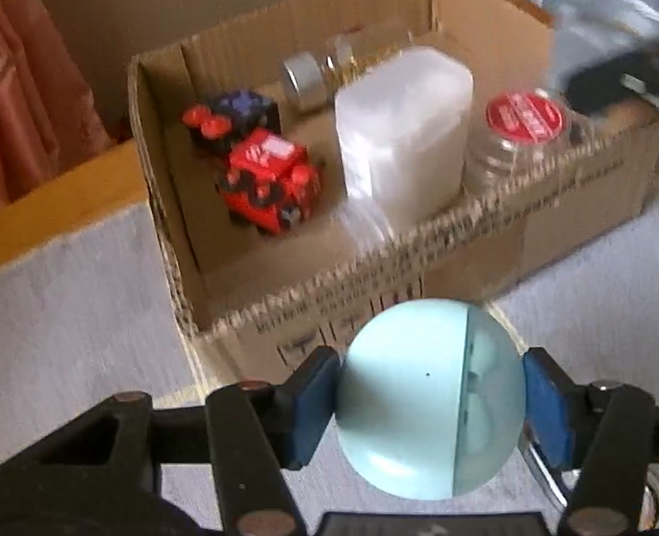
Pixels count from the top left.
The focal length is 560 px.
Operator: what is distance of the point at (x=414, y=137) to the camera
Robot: 24.3 cm
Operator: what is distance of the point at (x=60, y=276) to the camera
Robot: 34.0 cm
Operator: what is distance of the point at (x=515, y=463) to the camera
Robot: 23.4 cm
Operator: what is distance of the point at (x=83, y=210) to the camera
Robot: 37.8 cm
